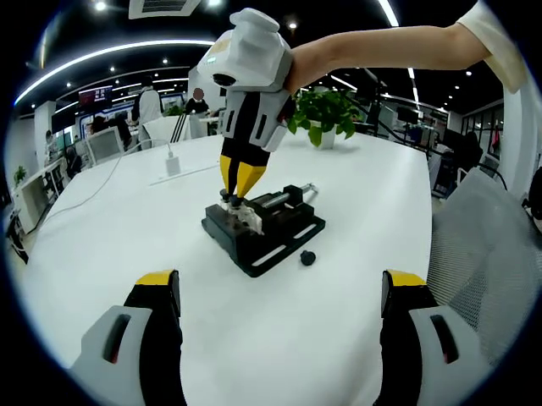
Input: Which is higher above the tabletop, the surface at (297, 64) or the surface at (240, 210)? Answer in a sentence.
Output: It's the surface at (297, 64).
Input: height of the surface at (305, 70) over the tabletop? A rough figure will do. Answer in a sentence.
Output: It's 22 cm up.
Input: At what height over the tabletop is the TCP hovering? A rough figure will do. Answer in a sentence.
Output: The tips are 6 cm up.
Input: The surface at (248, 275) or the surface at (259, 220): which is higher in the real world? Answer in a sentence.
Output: The surface at (259, 220) is higher.
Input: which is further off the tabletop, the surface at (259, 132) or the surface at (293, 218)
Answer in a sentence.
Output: It's the surface at (259, 132).
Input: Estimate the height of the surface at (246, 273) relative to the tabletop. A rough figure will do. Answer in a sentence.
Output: It's 0 cm up.
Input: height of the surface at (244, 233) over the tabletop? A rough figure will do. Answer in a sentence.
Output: It's 4 cm up.
